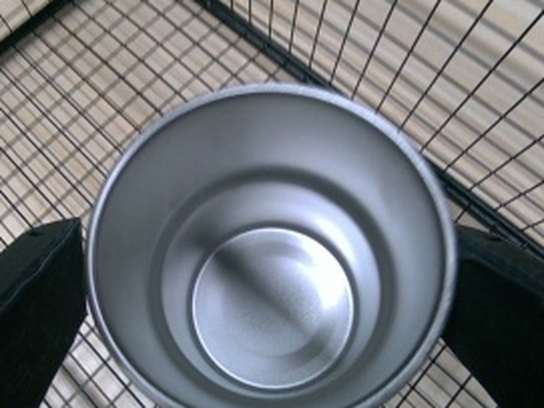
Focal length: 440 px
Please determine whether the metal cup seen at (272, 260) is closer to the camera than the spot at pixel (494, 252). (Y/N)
N
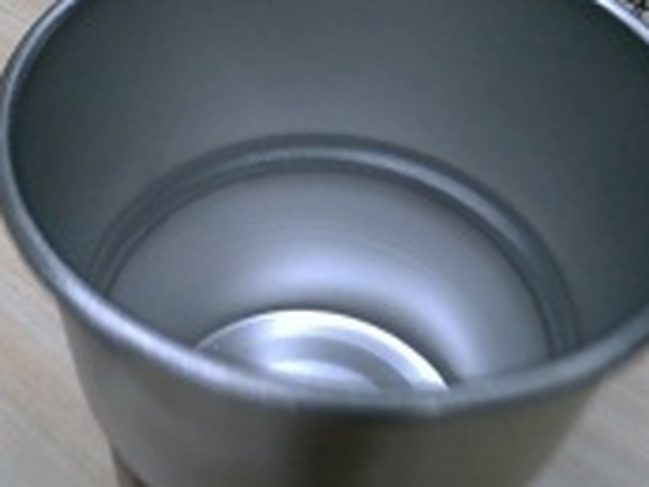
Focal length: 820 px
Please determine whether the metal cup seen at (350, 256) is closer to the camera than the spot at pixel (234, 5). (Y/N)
N
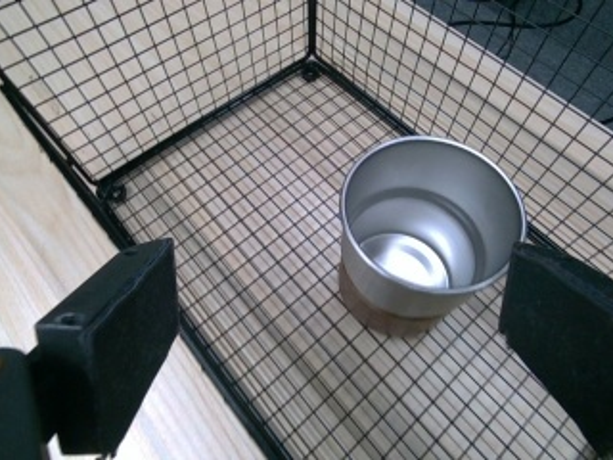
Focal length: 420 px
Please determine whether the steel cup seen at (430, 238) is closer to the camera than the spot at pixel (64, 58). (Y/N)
Y
